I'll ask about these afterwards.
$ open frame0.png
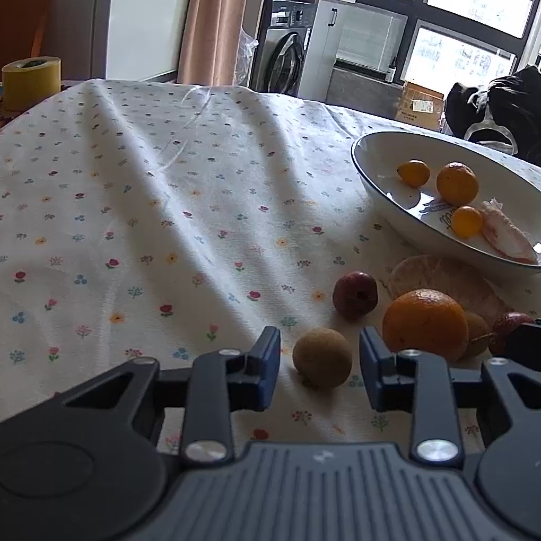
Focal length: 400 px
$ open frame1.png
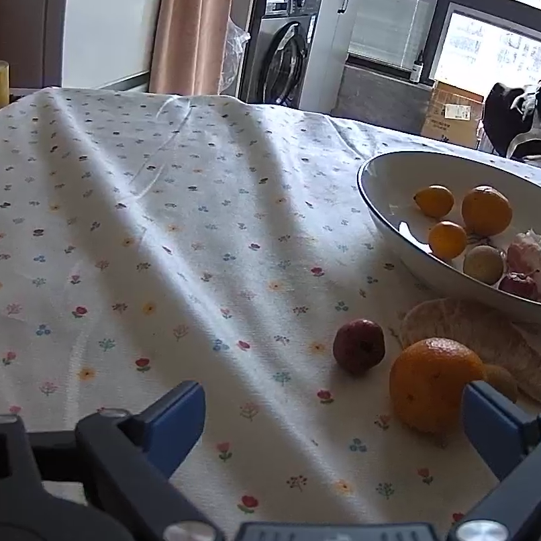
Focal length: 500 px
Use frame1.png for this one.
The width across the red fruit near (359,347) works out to 1 inch.
